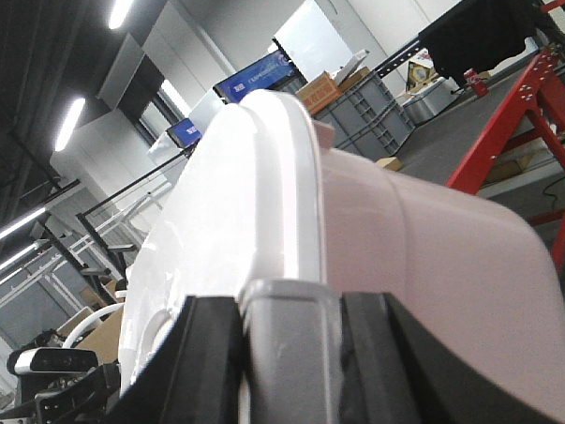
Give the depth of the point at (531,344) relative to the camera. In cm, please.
It's 19.4 centimeters away.
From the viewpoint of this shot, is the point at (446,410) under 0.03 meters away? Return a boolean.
false
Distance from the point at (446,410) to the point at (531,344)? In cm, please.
Roughly 14.9 centimeters.
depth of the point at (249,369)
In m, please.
0.097 meters from the camera.
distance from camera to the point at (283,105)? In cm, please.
About 16.9 centimeters from the camera.
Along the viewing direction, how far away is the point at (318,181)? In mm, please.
That's 148 millimeters.
